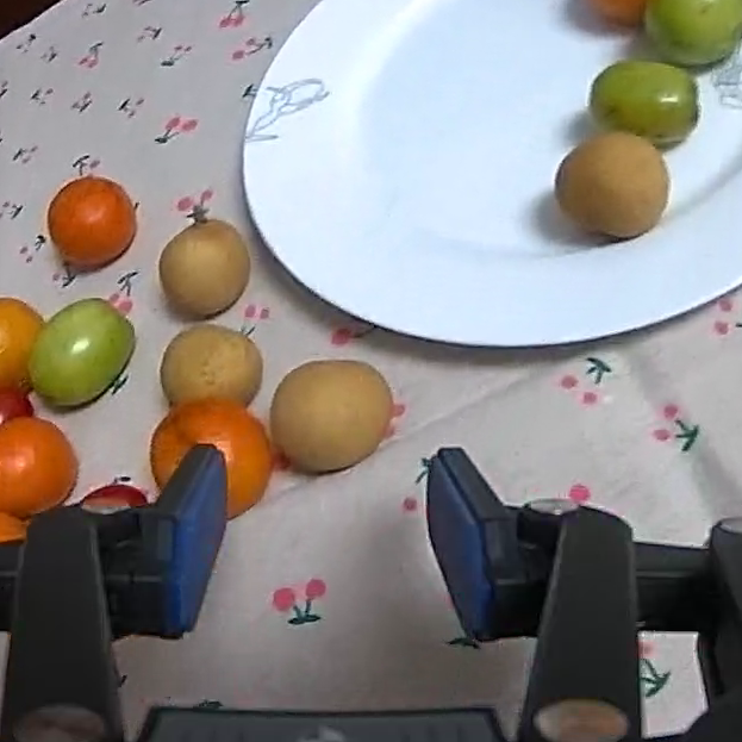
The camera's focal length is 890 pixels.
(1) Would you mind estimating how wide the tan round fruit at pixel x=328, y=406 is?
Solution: Roughly 31 mm.
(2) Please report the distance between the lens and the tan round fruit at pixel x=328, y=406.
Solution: Roughly 211 mm.
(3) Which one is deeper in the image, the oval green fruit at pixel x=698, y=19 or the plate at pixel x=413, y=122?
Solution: The plate.
